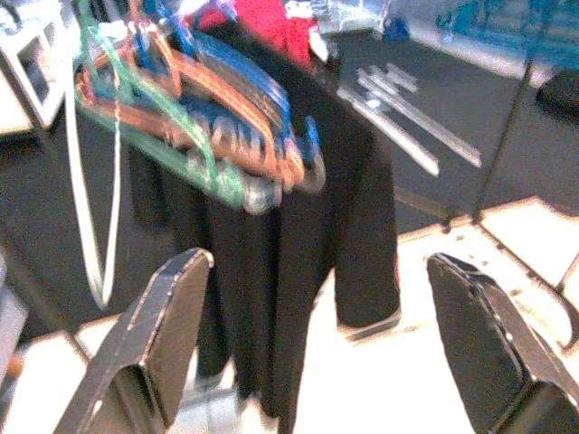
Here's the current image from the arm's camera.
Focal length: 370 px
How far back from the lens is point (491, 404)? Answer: 77 mm
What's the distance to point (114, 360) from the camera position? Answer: 68 mm
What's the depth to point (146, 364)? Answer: 68 mm
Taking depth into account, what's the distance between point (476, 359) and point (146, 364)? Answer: 71 mm
